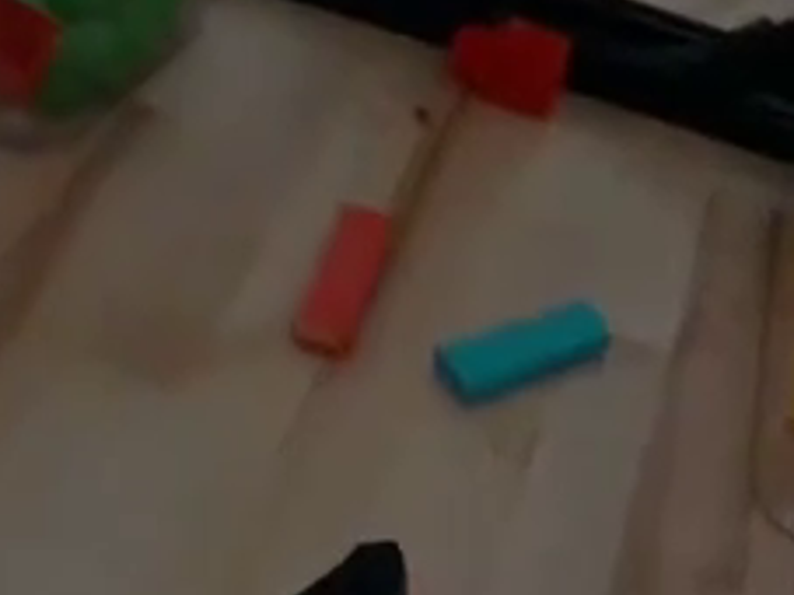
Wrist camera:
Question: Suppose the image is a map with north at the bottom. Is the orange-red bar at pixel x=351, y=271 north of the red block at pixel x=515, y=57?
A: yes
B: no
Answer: A

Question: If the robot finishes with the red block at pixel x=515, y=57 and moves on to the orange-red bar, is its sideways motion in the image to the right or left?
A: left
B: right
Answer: A

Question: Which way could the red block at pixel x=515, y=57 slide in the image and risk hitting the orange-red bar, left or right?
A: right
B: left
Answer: B

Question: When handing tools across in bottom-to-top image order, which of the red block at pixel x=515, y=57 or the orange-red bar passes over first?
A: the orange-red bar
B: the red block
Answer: A

